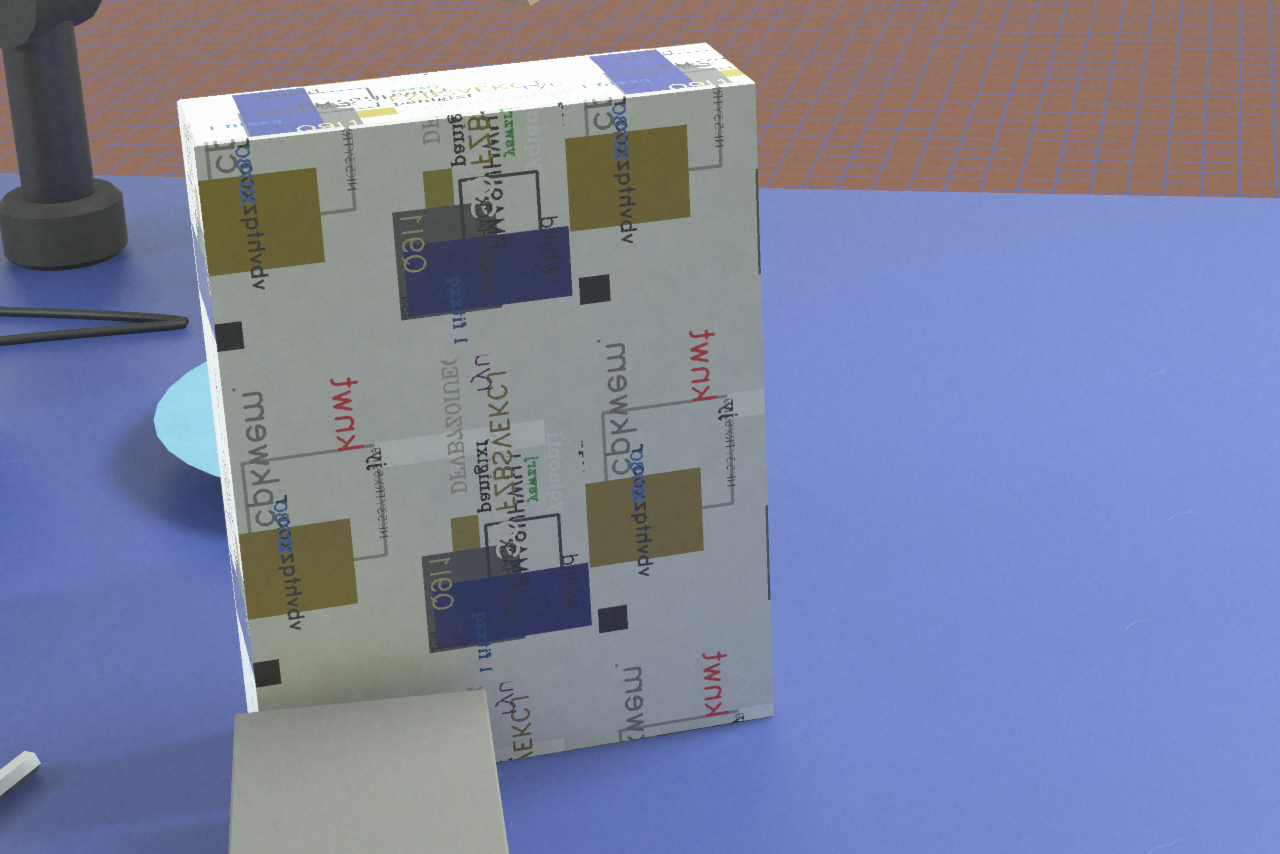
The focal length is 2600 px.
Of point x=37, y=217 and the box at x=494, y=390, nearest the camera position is the box at x=494, y=390.
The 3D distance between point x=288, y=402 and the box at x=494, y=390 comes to 7 cm.
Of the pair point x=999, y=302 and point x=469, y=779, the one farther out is point x=999, y=302.
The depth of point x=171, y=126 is 449 cm.
